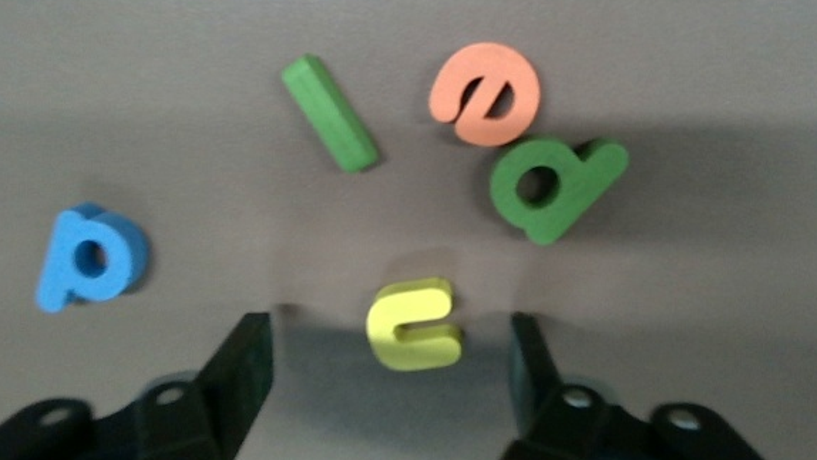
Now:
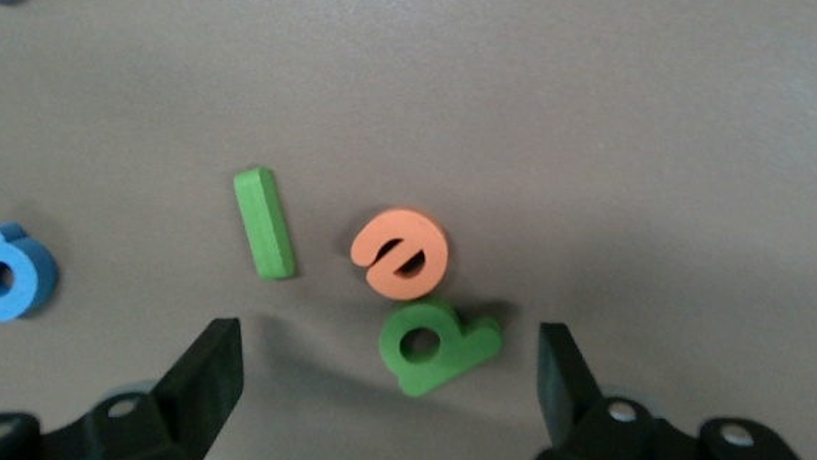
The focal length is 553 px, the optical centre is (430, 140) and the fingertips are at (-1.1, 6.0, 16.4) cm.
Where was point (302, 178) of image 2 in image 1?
[353, 54]
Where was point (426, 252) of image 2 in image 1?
[512, 83]
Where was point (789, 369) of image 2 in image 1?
out of view
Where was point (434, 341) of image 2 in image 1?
[552, 178]
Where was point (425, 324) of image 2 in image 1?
[537, 162]
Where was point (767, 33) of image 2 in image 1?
out of view
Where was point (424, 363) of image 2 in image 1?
[549, 205]
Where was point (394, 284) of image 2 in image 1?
[489, 129]
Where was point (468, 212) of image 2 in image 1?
[545, 31]
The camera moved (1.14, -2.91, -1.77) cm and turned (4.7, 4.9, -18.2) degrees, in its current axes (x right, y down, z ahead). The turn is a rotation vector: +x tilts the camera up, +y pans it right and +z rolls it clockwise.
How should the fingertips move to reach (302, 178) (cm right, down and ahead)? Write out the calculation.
Match in image 1: (353, 54)
Lens distortion: small
With the camera's turn undone = (353, 54) rotated by (-4.7, -4.9, 18.2) degrees = (330, 71)
Disparity in y = 71 − 178 = -107 px
Pixels from centre = 71 − 140 = -69 px
Depth = (focal length × move down − pixels from centre × move ahead) / disparity = (553 × (-2.91) − (-69) × (-1.77)) / (-107) = (-1609.23 − 122.13) / (-107) = -1731.36 / (-107) = 16.2 cm
Right of the camera = (x − centre x) × depth / focal length = (302 − 430) × 16.2 / 553 = -3.7 cm
Down from the camera = (y − centre y) × depth / focal length = (178 − 140) × 16.2 / 553 = 1.1 cm
Offset = (right, down, depth) − fingertips = (-3.7, 1.1, 16.2) − (-1.1, 6.0, 16.4) = (-2.6, -4.9, -0.2) cm
Between the fingers? no
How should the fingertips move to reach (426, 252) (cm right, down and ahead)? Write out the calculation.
Match in image 1: (512, 83)
Lens distortion: small
With the camera's turn undone = (512, 83) rotated by (-4.7, -4.9, 18.2) degrees = (471, 149)
Disparity in y = 149 − 252 = -103 px
Pixels from centre = 149 − 140 = 9 px
Depth = (focal length × move down − pixels from centre × move ahead) / disparity = (553 × (-2.91) − 9 × (-1.77)) / (-103) = (-1609.23 − (-15.93)) / (-103) = -1593.3 / (-103) = 15.5 cm
Right of the camera = (x − centre x) × depth / focal length = (426 − 430) × 15.5 / 553 = -0.1 cm
Down from the camera = (y − centre y) × depth / focal length = (252 − 140) × 15.5 / 553 = 3.1 cm
Offset = (right, down, depth) − fingertips = (-0.1, 3.1, 15.5) − (-1.1, 6.0, 16.4) = (1.0, -2.9, -0.9) cm
Between the fingers? no
